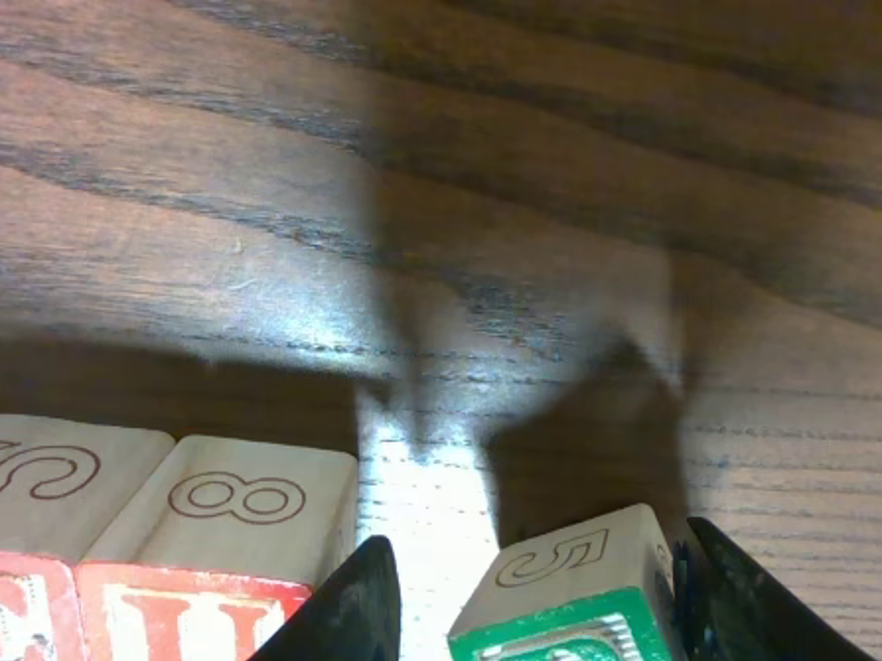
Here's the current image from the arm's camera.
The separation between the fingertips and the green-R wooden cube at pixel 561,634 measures 9 mm.
